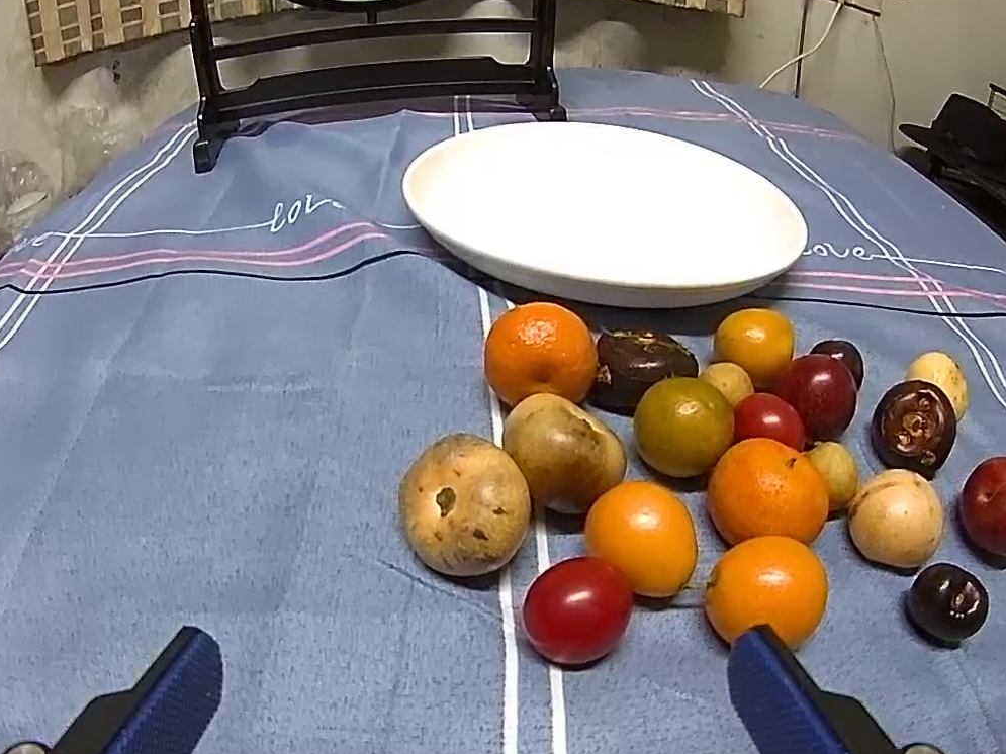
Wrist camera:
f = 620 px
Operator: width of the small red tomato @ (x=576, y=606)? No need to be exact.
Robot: roughly 33 mm
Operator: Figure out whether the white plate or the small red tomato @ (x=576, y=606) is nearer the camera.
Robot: the small red tomato
